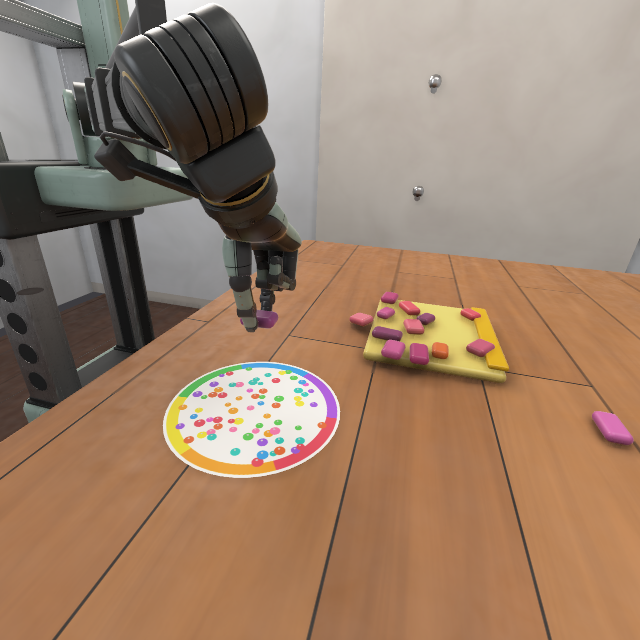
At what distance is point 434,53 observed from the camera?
1.520m

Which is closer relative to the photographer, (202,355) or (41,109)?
(202,355)

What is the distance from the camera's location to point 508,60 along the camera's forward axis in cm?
146.6

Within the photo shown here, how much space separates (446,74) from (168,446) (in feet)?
5.990

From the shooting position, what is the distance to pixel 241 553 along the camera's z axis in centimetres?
26.8

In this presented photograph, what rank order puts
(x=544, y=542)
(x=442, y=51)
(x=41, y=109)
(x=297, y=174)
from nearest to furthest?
1. (x=544, y=542)
2. (x=442, y=51)
3. (x=297, y=174)
4. (x=41, y=109)

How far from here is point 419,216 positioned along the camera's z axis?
179.9 centimetres

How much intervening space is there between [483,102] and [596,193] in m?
0.647

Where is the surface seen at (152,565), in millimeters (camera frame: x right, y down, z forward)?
(-122, 179, 257)

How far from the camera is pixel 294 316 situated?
0.661 metres

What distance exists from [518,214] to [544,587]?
5.808 feet

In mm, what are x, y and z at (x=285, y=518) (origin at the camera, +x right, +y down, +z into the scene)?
(-29, 166, 295)

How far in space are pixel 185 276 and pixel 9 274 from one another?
4.799ft

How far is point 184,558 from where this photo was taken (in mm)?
263

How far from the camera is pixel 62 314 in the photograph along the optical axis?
88.57 inches

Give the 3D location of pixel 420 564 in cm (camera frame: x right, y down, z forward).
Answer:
(7.6, 18.5, 26.6)

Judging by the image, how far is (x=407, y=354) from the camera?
519mm

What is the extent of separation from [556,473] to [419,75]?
1.747 m

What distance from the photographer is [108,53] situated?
95.0 centimetres

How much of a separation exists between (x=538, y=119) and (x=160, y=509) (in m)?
1.923

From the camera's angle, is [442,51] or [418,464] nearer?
[418,464]

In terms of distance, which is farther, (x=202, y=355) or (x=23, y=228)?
(x=23, y=228)

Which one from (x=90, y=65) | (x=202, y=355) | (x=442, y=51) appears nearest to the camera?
(x=202, y=355)
